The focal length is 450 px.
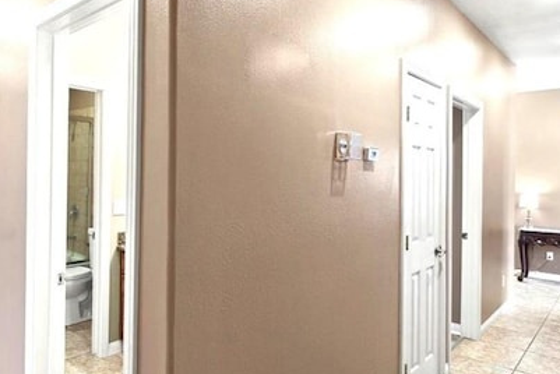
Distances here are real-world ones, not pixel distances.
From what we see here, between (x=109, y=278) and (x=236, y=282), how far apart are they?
2092mm

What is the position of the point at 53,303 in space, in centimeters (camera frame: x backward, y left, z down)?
(-192, 102, 53)

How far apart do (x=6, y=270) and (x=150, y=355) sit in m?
1.19

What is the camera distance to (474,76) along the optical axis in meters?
3.92

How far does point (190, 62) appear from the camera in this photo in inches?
51.5

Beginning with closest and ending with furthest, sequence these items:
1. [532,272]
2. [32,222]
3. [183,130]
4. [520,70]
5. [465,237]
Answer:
[183,130] → [32,222] → [465,237] → [520,70] → [532,272]

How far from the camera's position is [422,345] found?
3019 millimetres

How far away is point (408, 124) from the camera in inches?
108

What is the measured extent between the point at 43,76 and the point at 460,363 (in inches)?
137

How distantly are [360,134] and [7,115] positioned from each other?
1708 mm

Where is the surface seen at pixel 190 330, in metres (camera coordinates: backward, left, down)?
(-1.35, 0.27, 0.43)

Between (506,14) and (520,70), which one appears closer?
(506,14)

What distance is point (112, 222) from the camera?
3261 millimetres

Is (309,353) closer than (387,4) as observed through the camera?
Yes

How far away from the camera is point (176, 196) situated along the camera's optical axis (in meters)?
1.29

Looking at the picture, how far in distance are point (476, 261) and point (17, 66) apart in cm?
386

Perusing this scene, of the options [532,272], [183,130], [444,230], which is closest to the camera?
[183,130]

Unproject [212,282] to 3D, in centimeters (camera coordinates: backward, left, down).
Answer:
(-143, 22, 31)

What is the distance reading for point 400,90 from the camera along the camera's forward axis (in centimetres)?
261

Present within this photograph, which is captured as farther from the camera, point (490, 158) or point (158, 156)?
point (490, 158)

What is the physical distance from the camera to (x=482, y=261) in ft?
14.1

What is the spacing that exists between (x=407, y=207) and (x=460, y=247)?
1.81 meters

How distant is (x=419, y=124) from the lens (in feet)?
9.60
